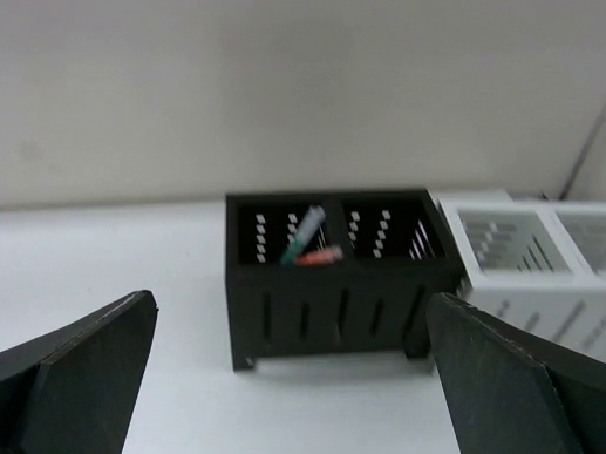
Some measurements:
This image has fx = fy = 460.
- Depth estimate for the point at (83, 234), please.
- Approximately 54.8 centimetres.
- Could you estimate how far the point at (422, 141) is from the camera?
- The depth is 59.5 centimetres.
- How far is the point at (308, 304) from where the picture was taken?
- It's roughly 36.8 centimetres from the lens.
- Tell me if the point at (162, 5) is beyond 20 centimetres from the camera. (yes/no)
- yes
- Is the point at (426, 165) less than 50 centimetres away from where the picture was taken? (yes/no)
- no
